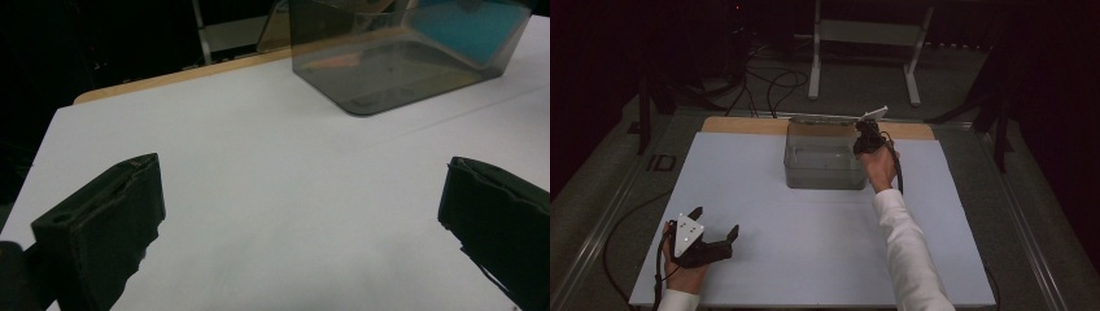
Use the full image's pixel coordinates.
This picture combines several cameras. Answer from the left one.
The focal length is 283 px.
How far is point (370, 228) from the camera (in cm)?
18.7
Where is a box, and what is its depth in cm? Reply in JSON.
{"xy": [404, 58], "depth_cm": 26.6}
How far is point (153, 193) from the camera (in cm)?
8.1
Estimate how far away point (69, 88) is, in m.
1.26
